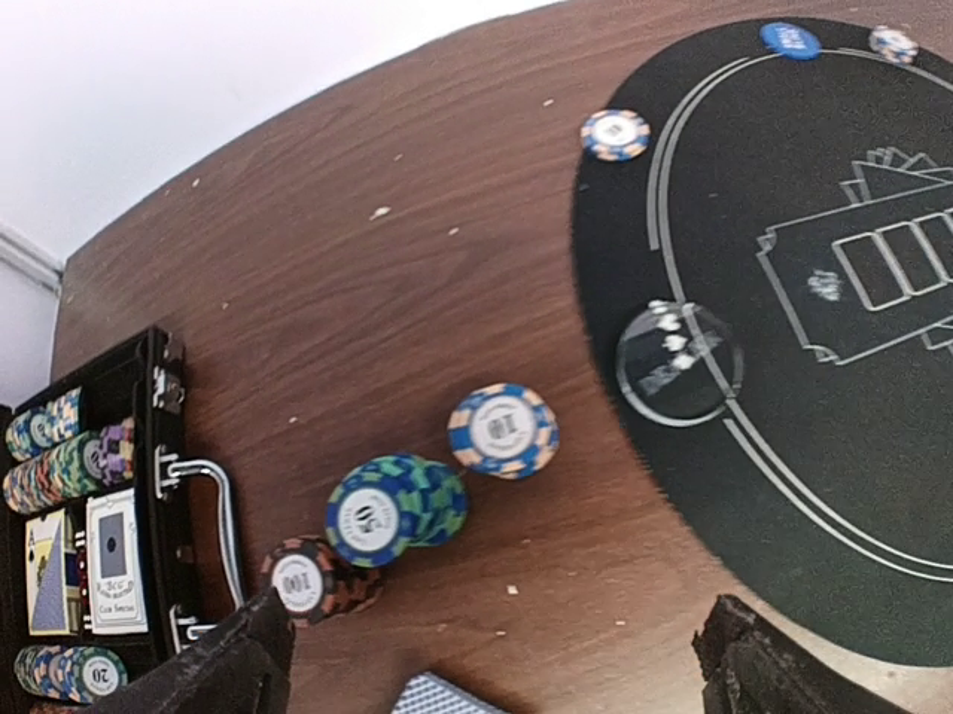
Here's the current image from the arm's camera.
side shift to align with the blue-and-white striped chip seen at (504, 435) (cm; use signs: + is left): -0.4
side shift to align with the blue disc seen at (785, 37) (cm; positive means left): -23.1
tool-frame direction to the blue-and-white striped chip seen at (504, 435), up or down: down
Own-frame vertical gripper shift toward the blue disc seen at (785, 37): up
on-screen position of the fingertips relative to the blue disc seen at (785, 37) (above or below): below
